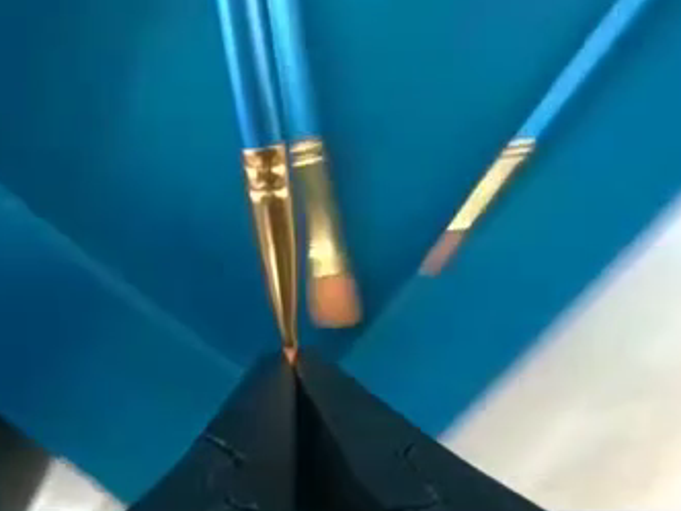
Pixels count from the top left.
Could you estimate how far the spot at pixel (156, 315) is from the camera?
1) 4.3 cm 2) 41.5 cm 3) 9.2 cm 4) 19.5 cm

4

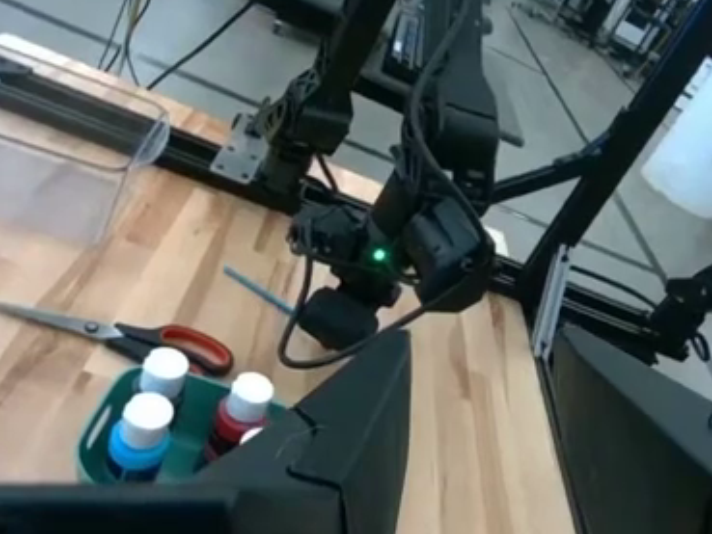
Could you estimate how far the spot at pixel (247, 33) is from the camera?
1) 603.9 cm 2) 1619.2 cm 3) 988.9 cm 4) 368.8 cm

4

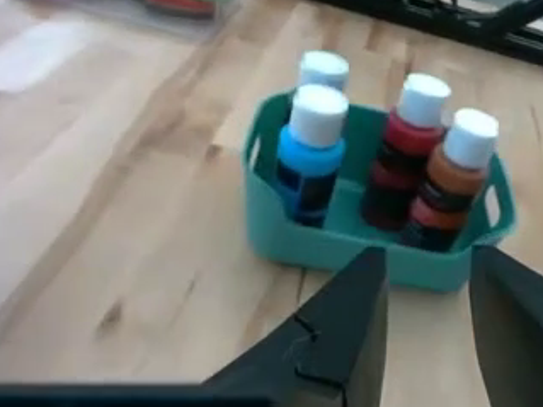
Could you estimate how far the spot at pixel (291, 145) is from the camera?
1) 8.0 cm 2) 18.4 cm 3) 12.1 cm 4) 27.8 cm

4

